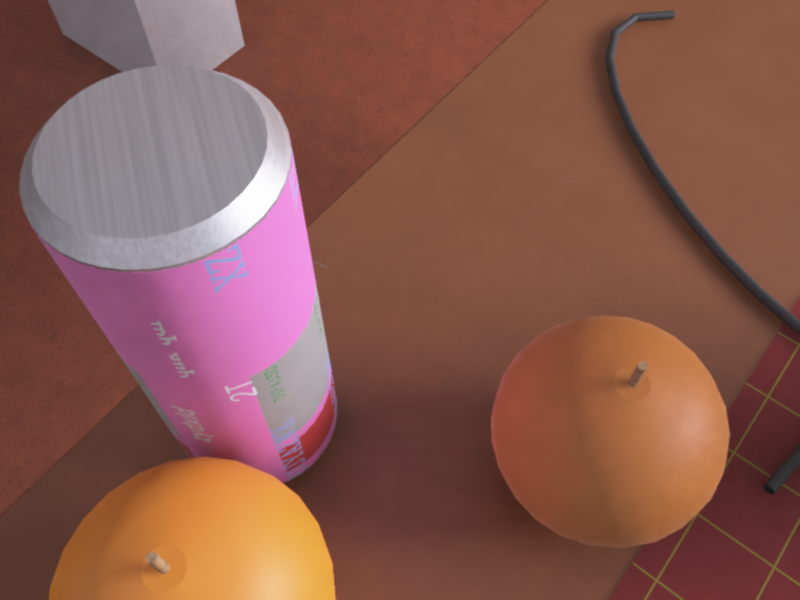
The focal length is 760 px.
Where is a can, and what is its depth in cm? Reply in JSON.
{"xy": [192, 257], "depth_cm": 13.8}
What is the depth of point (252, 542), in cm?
17.9
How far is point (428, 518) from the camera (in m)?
0.243
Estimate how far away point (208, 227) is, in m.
0.138
